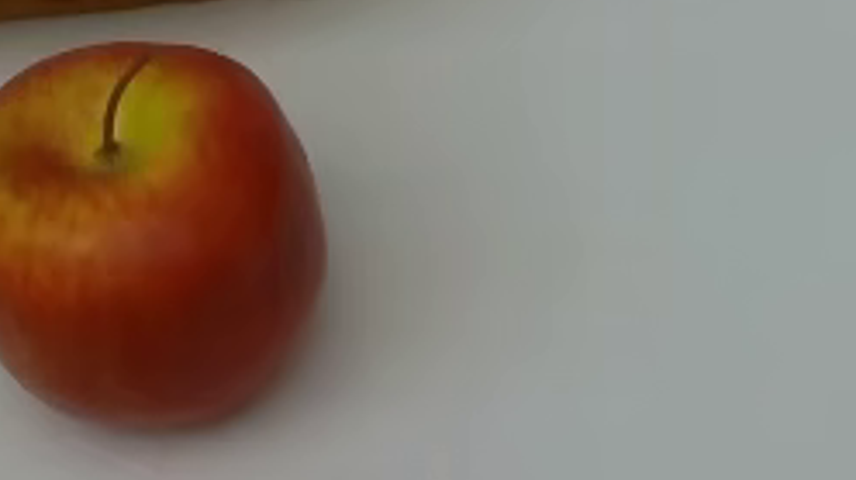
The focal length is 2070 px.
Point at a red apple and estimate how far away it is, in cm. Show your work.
Position in the image: (132, 215)
Edges: (134, 46), (134, 423)
Size in pixels = 423 - 46 = 377 px
Real size: about 7.8 cm
Distance from the camera = focal length * real size / size in pixels = 2070 * 7.8 / 377 = 42.8 cm
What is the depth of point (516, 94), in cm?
51.7
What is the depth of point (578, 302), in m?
0.470
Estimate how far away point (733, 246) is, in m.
0.475
